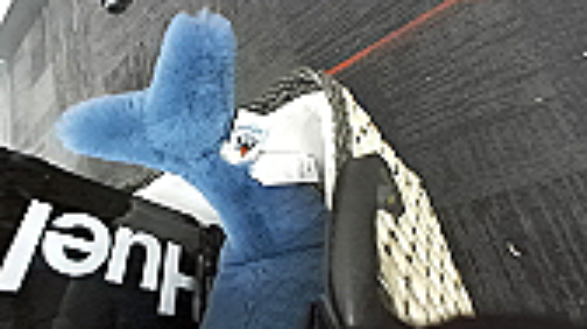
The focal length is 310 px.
[INFO] range to the spot at pixel (344, 43): 32 inches
[INFO] measured distance the spot at pixel (368, 103) to the spot at pixel (344, 43): 8 inches
[INFO] the spot at pixel (337, 15) distance from viewpoint: 33 inches
[INFO] the spot at pixel (368, 103) distance from lens: 29 inches
